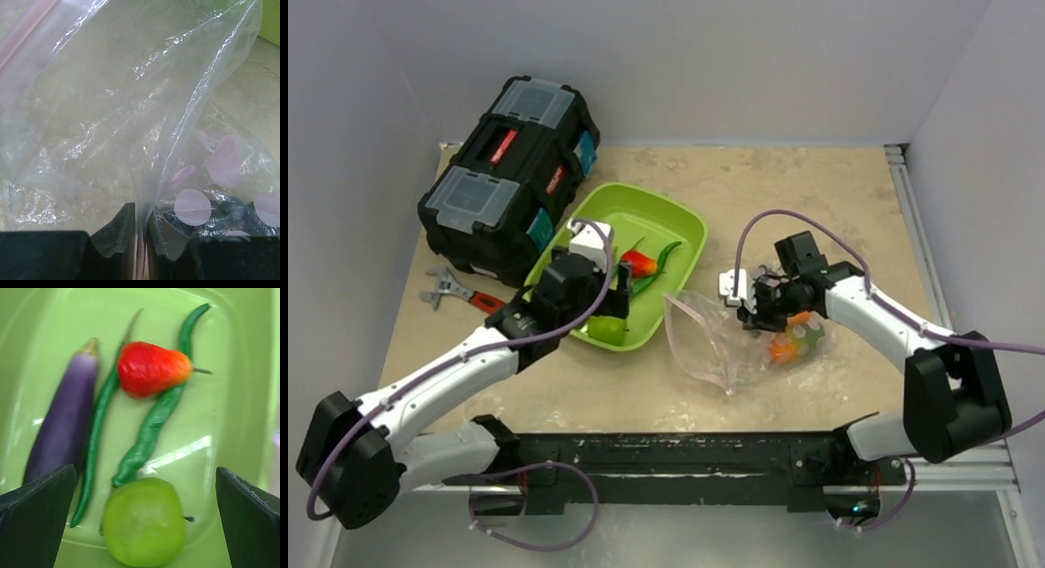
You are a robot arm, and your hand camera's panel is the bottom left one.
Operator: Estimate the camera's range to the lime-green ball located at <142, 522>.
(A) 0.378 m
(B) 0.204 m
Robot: B
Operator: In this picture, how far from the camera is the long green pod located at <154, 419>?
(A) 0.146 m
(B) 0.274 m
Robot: B
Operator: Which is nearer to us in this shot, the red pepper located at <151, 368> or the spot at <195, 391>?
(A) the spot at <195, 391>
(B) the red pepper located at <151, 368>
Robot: B
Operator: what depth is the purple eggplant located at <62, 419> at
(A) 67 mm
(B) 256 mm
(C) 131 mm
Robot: B
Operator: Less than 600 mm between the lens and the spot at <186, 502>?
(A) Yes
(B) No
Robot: A
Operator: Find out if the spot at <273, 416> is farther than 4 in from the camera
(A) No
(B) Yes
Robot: B
